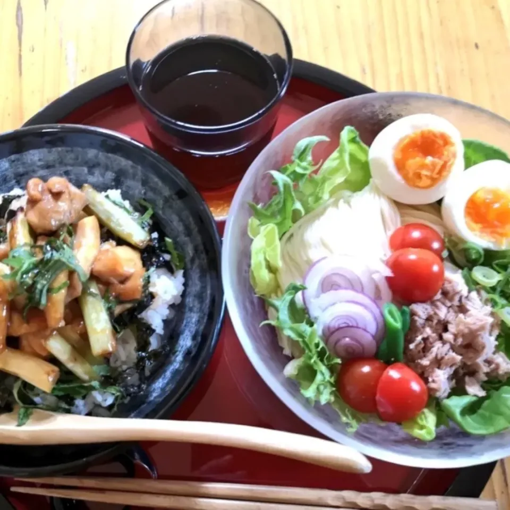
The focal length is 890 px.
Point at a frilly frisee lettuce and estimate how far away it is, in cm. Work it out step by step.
Pixel: (312, 357)
Edges: (280, 297), (350, 431)
Apparent span = √((350 − 280)² + (431 − 297)²) = 151 px
True span ≈ 8.1 cm
Distance = focal length × true span ÷ apparent span = 890 × 8.1 ÷ 151 = 47.7 cm
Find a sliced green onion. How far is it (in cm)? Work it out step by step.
Pixel: (485, 275)
Edges: (471, 271), (500, 279)
Apparent span = √((500 − 471)² + (279 − 271)²) = 30 px
True span ≈ 1.7 cm
Distance = focal length × true span ÷ apparent span = 890 × 1.7 ÷ 30 = 50.4 cm
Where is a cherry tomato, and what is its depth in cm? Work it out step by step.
Pixel: (400, 394)
Edges: (396, 422), (403, 363)
Apparent span = √((403 − 396)² + (422 − 363)²) = 59 px
True span ≈ 3.1 cm
Distance = focal length × true span ÷ apparent span = 890 × 3.1 ÷ 59 = 46.8 cm
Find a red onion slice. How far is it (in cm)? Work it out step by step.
Pixel: (350, 298)
Edges: (314, 299), (383, 317)
Apparent span = √((383 − 314)² + (317 − 299)²) = 71 px
True span ≈ 3.9 cm
Distance = focal length × true span ÷ apparent span = 890 × 3.9 ÷ 71 = 48.9 cm
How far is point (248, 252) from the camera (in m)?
0.52
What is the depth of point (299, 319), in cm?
49.5
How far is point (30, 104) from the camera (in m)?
0.58
